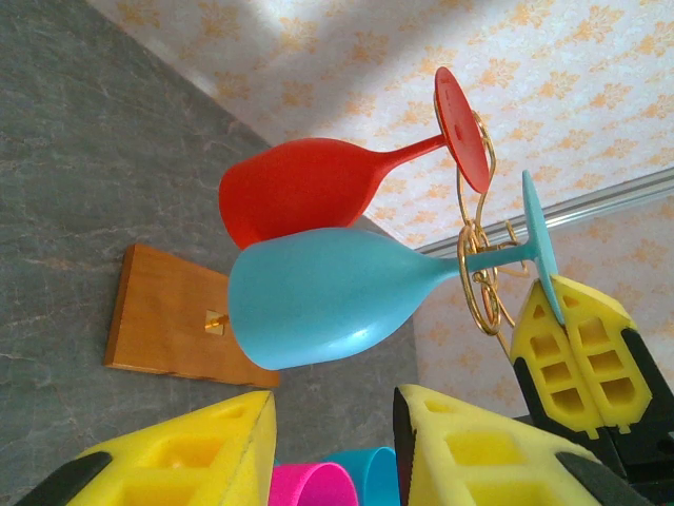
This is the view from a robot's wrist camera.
Determine whether point (441, 339) is positioned at a distance of less than 480 millimetres from the camera.
No
dist point (508, 16) to point (182, 236)? (in mm)
Around 476 millimetres
How far does point (144, 285) lie from the point of view of this shot? (in mm)
Around 406 millimetres
If you stretched a string from point (447, 335) straight to point (272, 278), how long would it be? (in mm)
Around 797 millimetres
I'd like the distance from the camera to point (182, 236). (in mm)
Around 486 millimetres
